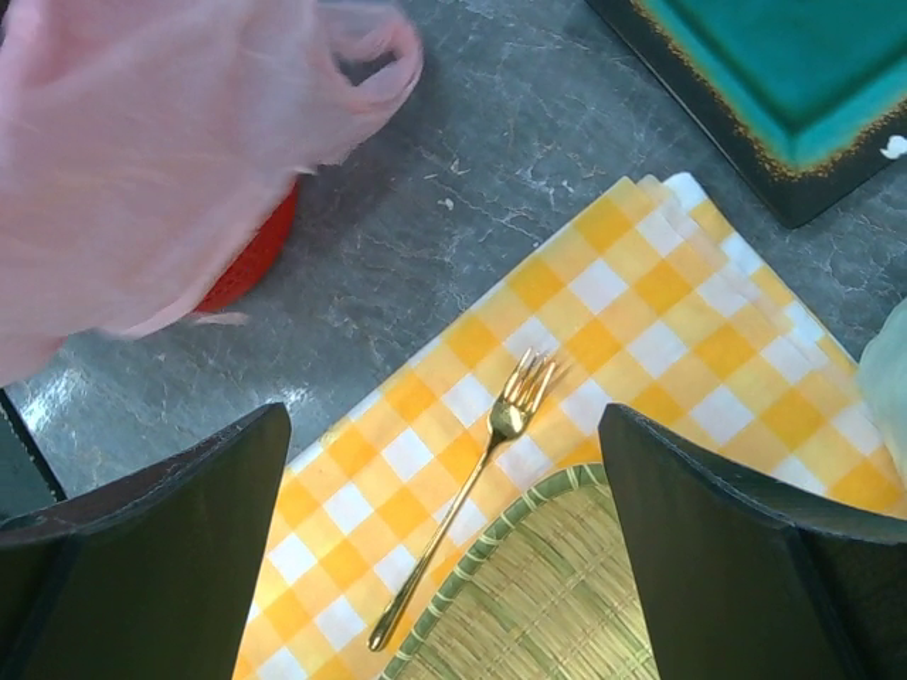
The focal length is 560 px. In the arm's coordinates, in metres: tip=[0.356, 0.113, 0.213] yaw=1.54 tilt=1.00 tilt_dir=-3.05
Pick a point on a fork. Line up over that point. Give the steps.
Fork: pixel (520, 397)
Spot straight below the gripper: (506, 414)
Offset right in the picture: about 0.009 m
Offset up in the picture: about 0.009 m
Picture right, in the arm's axes = (cos(yaw), sin(yaw)) = (cos(1.54), sin(1.54)) = (0.031, 1.000)
Picture up, in the arm's axes = (-sin(yaw), cos(yaw)) = (-1.000, 0.031)
Move = offset right * picture right + offset up * picture up = 0.009 * (0.031, 1.000) + 0.009 * (-1.000, 0.031) = (-0.009, 0.009) m
Goal = tip + move = (0.356, 0.113) + (-0.009, 0.009) = (0.347, 0.122) m
Length of the move = sqrt((-0.009)^2 + 0.009^2) = 0.013 m
Lined up already (within 0.02 m)? 0.013 < 0.02, so yes
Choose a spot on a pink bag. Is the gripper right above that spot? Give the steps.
Pink bag: pixel (128, 126)
Spot straight below the gripper: (506, 414)
Offset right in the picture: about -0.116 m
Offset up in the picture: about 0.102 m
Picture right, in the arm's axes = (cos(yaw), sin(yaw)) = (cos(1.54), sin(1.54)) = (0.031, 1.000)
Picture up, in the arm's axes = (-sin(yaw), cos(yaw)) = (-1.000, 0.031)
Move = offset right * picture right + offset up * picture up = -0.116 * (0.031, 1.000) + 0.102 * (-1.000, 0.031) = (-0.106, -0.113) m
Goal = tip + move = (0.356, 0.113) + (-0.106, -0.113) = (0.250, 0.000) m
Length of the move = sqrt((-0.106)^2 + (-0.113)^2) = 0.155 m
Lined up (within 0.02 m)? 0.155 >= 0.02, so no
